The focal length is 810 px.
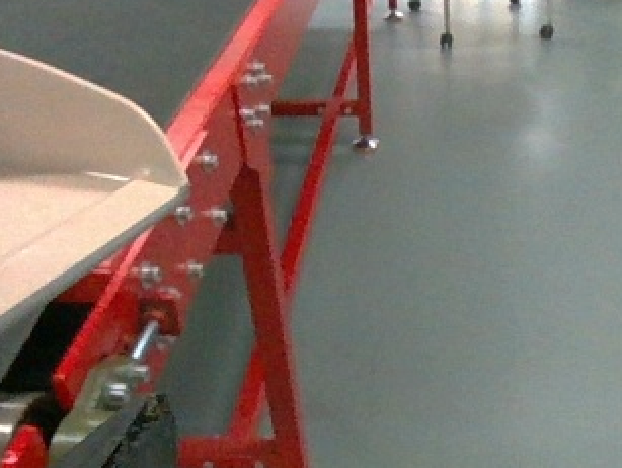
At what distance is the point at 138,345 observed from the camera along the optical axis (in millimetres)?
542

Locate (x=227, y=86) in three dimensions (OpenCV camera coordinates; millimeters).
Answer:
(-85, -156, 854)

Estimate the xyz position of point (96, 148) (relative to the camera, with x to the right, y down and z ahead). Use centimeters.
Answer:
(-8.8, -3.6, 34.8)

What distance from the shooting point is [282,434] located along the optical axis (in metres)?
1.227

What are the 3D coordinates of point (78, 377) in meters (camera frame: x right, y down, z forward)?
(-0.132, 0.082, 0.478)

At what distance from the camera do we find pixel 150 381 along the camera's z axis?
1.725 feet

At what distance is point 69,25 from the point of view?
1043mm

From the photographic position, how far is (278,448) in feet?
4.100

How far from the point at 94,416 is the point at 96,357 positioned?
2.02 inches

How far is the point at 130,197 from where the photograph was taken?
12.98 inches

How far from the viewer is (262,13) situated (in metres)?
1.042

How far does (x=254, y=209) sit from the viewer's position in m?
0.995

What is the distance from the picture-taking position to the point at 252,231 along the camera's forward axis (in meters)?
1.010
